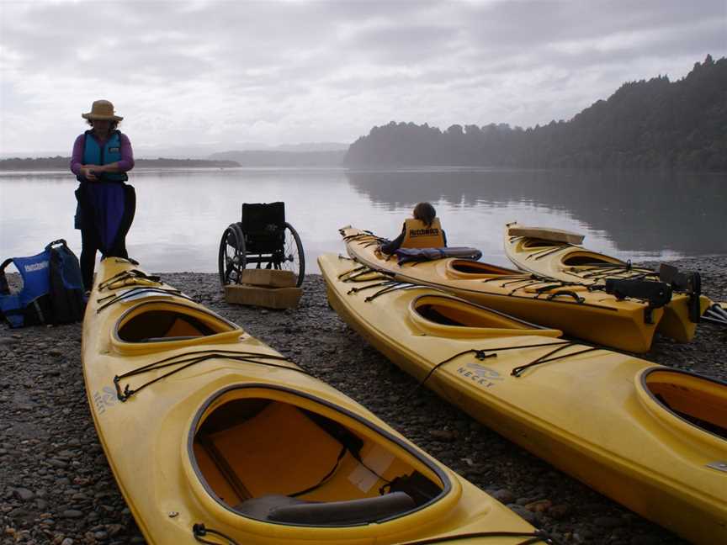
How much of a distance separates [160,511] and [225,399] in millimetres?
613

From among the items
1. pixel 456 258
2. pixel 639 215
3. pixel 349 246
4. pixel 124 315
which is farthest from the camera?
pixel 639 215

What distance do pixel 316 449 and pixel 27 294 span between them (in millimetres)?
3788

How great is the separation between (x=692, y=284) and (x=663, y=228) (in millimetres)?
14833

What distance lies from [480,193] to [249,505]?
3177 centimetres

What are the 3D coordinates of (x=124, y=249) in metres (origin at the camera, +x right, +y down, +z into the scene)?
(-2.40, -0.23, 6.04)

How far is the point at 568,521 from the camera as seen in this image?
2.66 meters

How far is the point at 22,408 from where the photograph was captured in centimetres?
359

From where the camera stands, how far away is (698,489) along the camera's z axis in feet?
7.26

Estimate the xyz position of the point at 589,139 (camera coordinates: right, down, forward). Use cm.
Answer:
(2853, -1684, 7606)

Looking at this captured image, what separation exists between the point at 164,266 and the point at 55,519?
330 inches

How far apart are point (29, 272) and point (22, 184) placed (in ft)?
119

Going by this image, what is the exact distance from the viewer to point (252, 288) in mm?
6215

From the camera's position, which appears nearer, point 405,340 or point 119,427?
point 119,427

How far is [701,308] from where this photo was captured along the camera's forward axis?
15.1ft

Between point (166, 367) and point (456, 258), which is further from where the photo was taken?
point (456, 258)

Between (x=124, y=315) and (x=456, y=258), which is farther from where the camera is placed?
(x=456, y=258)

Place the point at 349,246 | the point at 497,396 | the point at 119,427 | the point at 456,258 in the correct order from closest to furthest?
1. the point at 119,427
2. the point at 497,396
3. the point at 456,258
4. the point at 349,246

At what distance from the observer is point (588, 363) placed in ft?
10.3

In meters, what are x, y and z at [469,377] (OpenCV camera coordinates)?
(0.59, 0.58, 3.36)

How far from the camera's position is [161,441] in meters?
2.27

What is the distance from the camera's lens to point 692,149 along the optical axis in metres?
59.0

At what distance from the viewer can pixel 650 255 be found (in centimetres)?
1295
